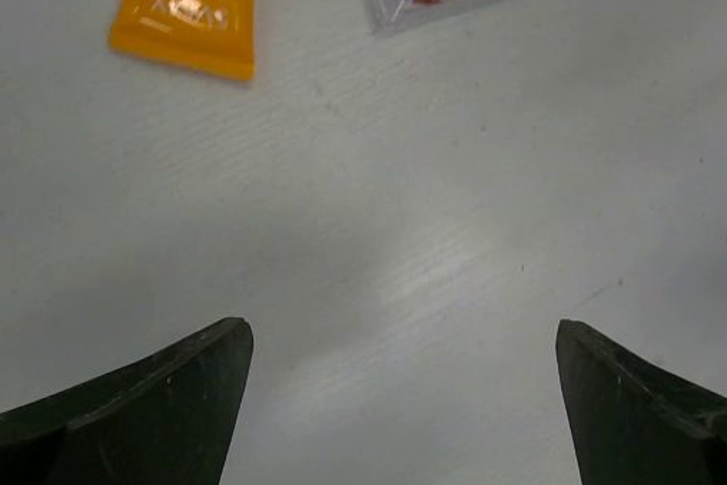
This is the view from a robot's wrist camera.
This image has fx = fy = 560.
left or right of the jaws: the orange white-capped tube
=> Left.
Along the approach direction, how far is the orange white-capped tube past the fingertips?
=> 4in.
